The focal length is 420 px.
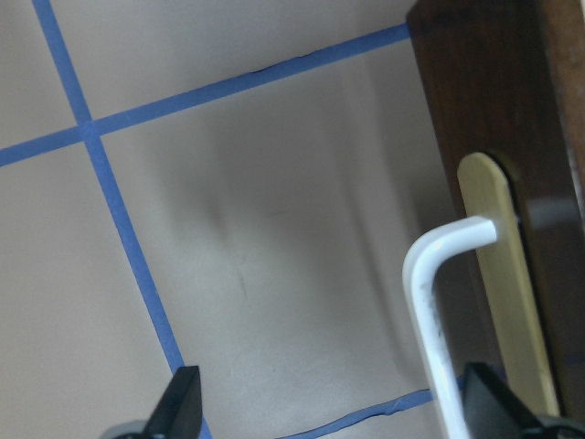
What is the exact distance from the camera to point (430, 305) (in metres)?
0.15

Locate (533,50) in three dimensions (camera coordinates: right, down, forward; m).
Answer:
(0.063, -0.045, 0.112)

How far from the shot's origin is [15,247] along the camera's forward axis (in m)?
0.27

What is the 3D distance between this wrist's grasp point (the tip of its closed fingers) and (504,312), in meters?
0.07

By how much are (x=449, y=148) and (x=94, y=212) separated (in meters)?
0.21

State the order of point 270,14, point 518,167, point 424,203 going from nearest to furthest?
1. point 518,167
2. point 270,14
3. point 424,203

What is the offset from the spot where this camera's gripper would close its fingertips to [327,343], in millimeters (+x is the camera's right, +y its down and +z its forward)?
(10, 27, 131)

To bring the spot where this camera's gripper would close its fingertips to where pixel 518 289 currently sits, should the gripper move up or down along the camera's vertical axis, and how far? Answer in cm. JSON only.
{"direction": "up", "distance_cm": 3.4}

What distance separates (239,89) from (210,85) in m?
0.02

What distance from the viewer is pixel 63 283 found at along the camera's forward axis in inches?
10.77

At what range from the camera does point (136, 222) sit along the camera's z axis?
0.27m

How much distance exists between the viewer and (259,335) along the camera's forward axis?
0.942 ft

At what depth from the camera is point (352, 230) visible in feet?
0.93

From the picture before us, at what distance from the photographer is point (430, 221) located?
28.7cm

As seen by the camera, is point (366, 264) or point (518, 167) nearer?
point (518, 167)

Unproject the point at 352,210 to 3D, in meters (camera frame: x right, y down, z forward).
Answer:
(0.038, -0.007, 0.282)

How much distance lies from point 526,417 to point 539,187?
6.4 cm

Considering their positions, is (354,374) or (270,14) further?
(354,374)

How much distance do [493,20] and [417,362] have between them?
0.771ft

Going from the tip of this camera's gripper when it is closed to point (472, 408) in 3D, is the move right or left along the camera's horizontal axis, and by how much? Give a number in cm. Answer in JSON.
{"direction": "right", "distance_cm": 4.4}

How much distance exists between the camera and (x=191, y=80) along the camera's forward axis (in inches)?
10.45

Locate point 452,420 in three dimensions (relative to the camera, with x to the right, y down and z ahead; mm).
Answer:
(55, 69, 146)

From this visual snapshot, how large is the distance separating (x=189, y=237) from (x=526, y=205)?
0.662 ft

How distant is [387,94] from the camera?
0.904 feet

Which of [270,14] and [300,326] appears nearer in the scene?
[270,14]

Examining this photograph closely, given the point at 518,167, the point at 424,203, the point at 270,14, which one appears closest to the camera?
the point at 518,167

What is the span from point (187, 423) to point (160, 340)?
16.4 centimetres
